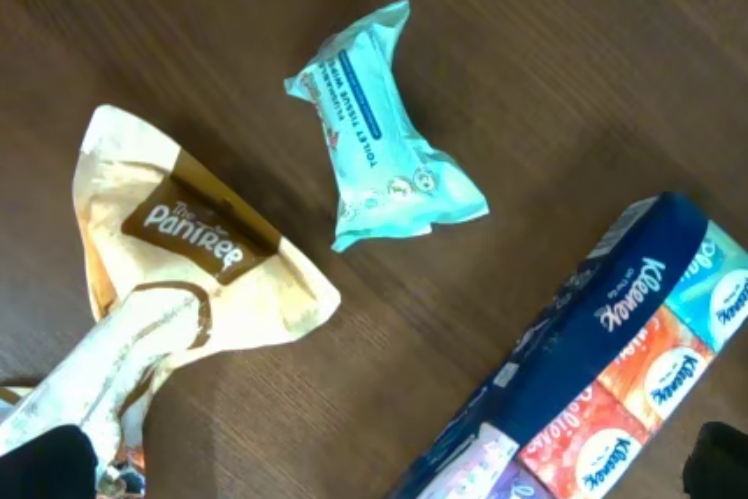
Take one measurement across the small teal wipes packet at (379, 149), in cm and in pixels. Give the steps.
True size ≈ 11.0 cm
Opposite edges: (335, 35), (413, 235)
Size in the image = sqrt((413 - 335)^2 + (235 - 35)^2) = 215 px
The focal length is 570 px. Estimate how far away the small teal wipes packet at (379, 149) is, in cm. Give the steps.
Depth = focal length * true size / size in the image = 570 * 11.0 / 215 = 29.2 cm
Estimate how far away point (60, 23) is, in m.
0.312
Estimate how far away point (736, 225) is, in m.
0.358
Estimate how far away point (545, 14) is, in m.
0.354
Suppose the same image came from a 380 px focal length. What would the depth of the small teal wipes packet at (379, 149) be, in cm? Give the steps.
Depth = focal length * true size / size in the image = 380 * 11.0 / 215 = 19.4 cm
